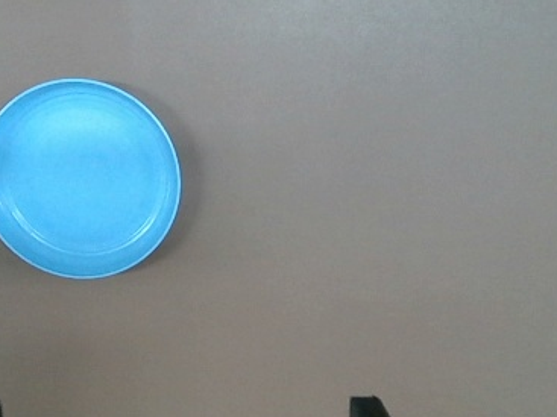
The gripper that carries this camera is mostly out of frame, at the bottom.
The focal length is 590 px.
The lateral offset of the blue plate located at (79,178) from the gripper fingertips is 0.12 m left.
The forward offset of the blue plate located at (79,178) from the gripper's fingertips along the approach axis is 0.42 m.
Measured in the wrist cam image, the blue plate located at (79,178)'s vertical distance from the end effector's aim line is 0.03 m up.
